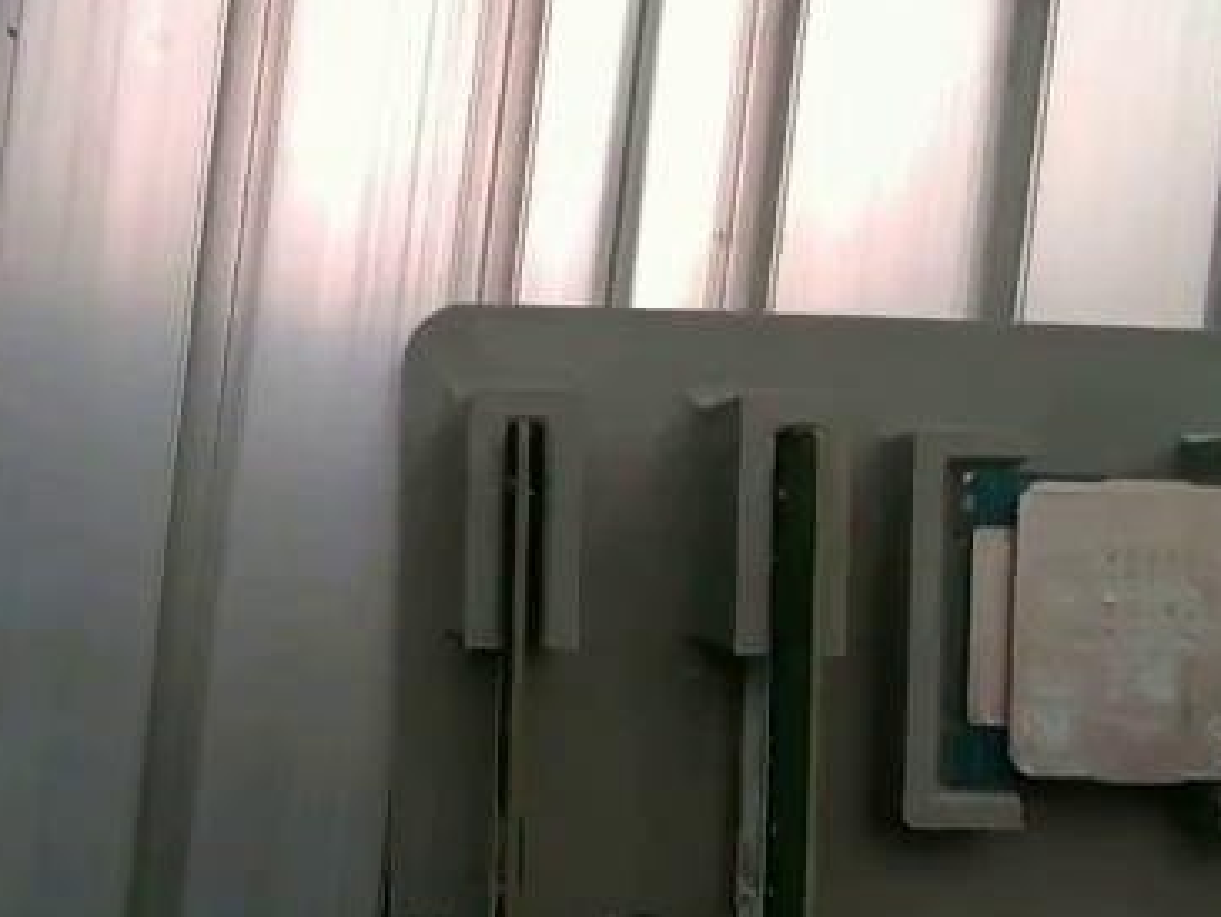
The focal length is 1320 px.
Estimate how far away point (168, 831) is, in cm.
20.3
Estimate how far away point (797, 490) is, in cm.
17.5
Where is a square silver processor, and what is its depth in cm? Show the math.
Location: (1152, 590)
Opposite edges: (1132, 781), (1139, 483)
Span in the image = √((1139 − 1132)² + (781 − 483)²) = 298 px
Physical span ≈ 4.3 cm
Depth = focal length × physical span / span in the image = 1320 × 4.3 / 298 = 19.0 cm
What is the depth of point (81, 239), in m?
0.203
